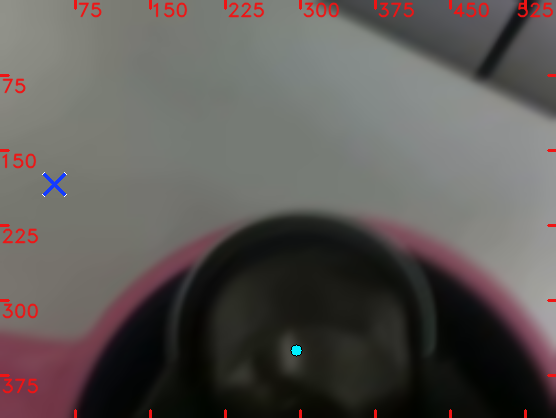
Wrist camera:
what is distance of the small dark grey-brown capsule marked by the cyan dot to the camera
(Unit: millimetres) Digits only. 98
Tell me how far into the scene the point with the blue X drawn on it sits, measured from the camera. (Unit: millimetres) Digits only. 226
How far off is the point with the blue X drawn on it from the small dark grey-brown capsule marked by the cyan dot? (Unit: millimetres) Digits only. 142
